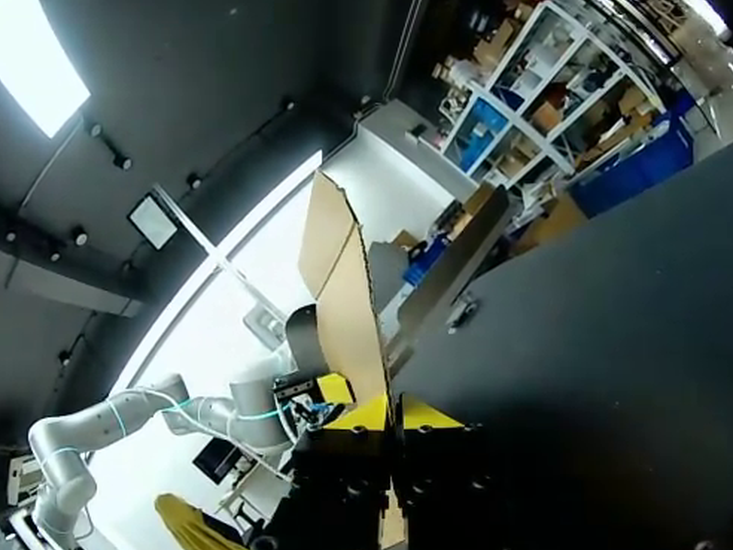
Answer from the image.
Question: Tell me the distance between the camera and the spot at pixel (592, 185). (Unit: meters)
Answer: The camera sees the spot at pixel (592, 185) at a depth of 1.86 m.

Question: Say which is nearer to the lens: the spot at pixel (347, 66) or the spot at pixel (565, 467).
Answer: Between the spot at pixel (565, 467) and the spot at pixel (347, 66), the nearer to the camera turns out to be the spot at pixel (565, 467).

Question: how far is it the spot at pixel (565, 467) to the spot at pixel (592, 185)
(Unit: meters)
Answer: The spot at pixel (592, 185) lies at a distance from the spot at pixel (565, 467) of about 2.45 m.

Question: How far is the spot at pixel (175, 348) from me, looking through this camera, in meters?
Answer: The spot at pixel (175, 348) sits 3.14 m from the camera.

Question: Does the spot at pixel (157, 352) lie beyond 2 m of the camera? Return a boolean.
Answer: True

Question: For this image, determine the depth of the spot at pixel (207, 353). (Unit: meters)
Answer: By my estimate, the spot at pixel (207, 353) is 3.18 m from the camera.

